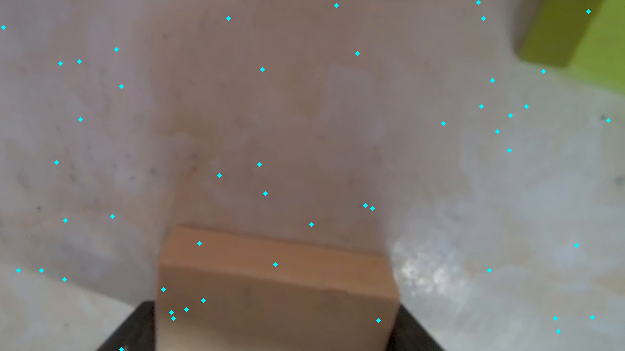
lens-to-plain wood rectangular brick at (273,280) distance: 7.8 centimeters
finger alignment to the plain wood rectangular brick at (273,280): 0.1 centimeters to the right and 2.4 centimeters up
